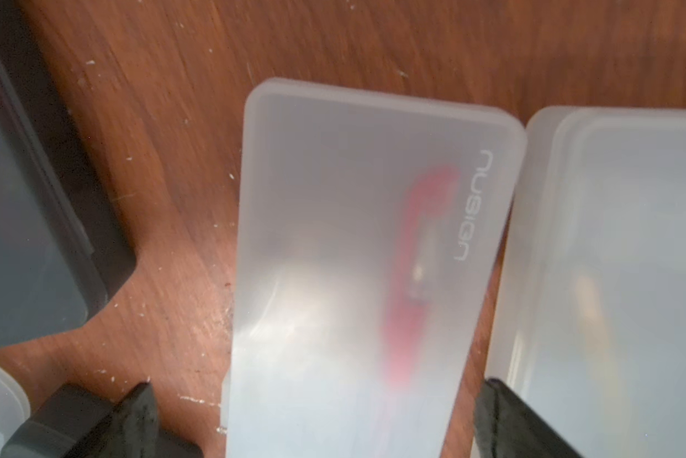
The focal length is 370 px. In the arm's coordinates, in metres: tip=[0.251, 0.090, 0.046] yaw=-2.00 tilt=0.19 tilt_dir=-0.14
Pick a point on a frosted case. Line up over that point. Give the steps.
Frosted case: at (333, 296)
Where the gripper would land: (328, 311)
Offset right in the picture: about 0.002 m
Offset up in the picture: about 0.012 m
Picture right, in the arm's axes = (cos(yaw), sin(yaw)) = (cos(-2.00), sin(-2.00)) = (-0.416, -0.909)
Picture up, in the arm's axes = (-sin(yaw), cos(yaw)) = (0.909, -0.416)
Move = offset right * picture right + offset up * picture up = 0.002 * (-0.416, -0.909) + 0.012 * (0.909, -0.416) = (0.010, -0.007) m
New position = tip + move = (0.251, 0.090) + (0.010, -0.007) = (0.261, 0.083) m
Distance to move = sqrt(0.010^2 + (-0.007)^2) = 0.012 m
Lined up before moving (within 0.02 m)? 0.012 < 0.02, so yes
